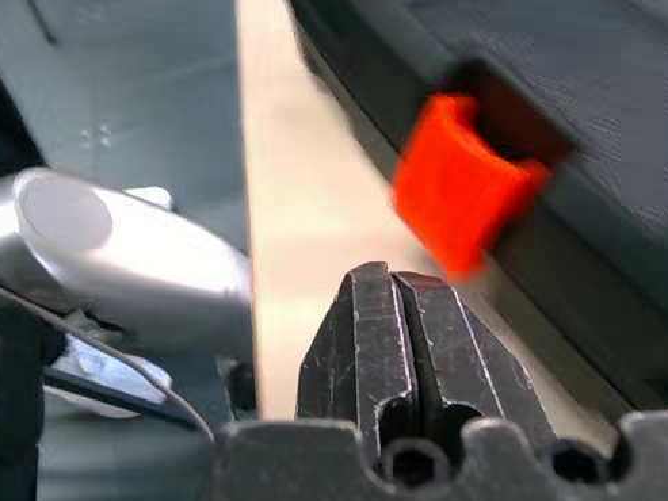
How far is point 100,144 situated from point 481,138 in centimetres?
109.6

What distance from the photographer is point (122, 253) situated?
1.186 ft

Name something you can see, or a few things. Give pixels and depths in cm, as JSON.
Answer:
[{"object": "orange latch", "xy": [462, 183], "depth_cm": 11.4}]

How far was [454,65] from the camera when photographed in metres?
0.12

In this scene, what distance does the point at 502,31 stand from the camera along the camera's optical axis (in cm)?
12.7

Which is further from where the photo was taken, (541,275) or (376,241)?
(376,241)

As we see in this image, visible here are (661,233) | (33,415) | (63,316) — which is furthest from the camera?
(63,316)

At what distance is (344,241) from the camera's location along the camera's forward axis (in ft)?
0.55

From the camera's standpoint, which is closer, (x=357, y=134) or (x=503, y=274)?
(x=503, y=274)

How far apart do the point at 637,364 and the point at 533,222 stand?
0.04 meters

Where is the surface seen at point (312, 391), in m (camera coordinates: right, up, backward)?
(-0.003, -0.018, -0.067)

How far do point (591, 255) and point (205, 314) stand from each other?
1.098 ft

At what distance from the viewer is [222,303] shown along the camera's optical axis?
1.331 feet

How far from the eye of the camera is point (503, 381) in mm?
63

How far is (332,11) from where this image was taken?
0.517 feet

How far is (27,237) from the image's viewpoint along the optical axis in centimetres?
32.2

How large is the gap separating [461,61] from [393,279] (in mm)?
58

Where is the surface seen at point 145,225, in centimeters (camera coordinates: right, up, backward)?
(-13.1, 1.8, -38.3)
